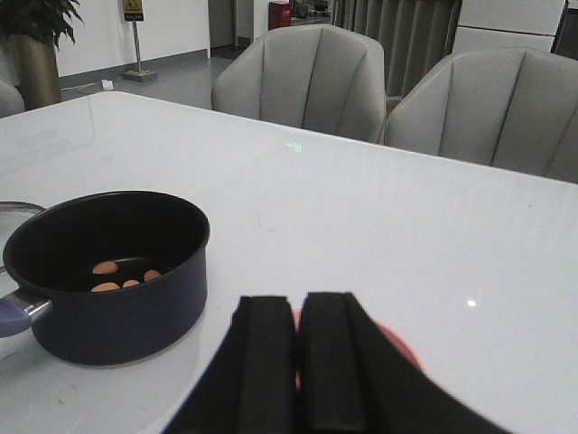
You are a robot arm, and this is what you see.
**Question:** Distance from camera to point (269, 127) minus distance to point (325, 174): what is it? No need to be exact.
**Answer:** Relative to the camera, point (269, 127) is deeper than point (325, 174) by 20 cm.

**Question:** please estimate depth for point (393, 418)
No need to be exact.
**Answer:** In this image, the depth of point (393, 418) is roughly 7 cm.

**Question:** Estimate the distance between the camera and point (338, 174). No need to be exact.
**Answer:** The distance from the camera to point (338, 174) is 75 cm.

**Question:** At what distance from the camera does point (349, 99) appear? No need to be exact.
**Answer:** The image puts point (349, 99) at a depth of 114 cm.

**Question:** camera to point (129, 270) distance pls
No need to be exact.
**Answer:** Looking through the camera, point (129, 270) is about 49 cm away.

